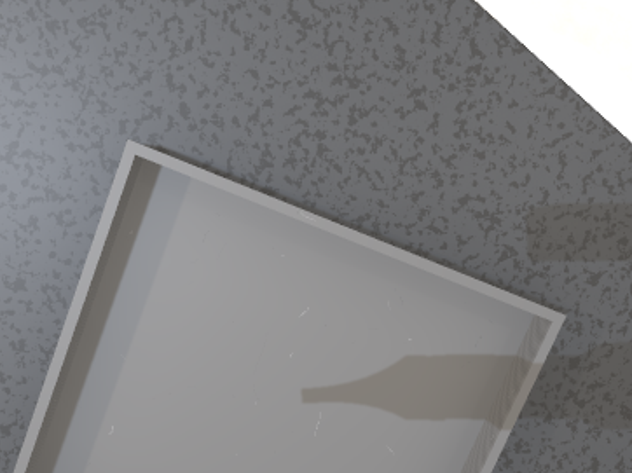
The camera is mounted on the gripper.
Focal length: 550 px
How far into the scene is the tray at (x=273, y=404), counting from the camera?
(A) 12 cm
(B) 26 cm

B

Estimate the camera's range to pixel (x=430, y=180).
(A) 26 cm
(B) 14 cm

A

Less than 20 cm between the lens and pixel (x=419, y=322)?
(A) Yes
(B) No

B

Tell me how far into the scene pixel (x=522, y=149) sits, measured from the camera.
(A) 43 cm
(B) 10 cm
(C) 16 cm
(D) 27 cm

D

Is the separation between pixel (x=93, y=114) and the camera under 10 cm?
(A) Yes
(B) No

B

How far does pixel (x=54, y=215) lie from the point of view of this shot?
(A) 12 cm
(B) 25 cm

B

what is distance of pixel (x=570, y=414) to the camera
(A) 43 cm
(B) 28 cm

B

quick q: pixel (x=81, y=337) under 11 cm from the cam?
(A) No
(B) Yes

A

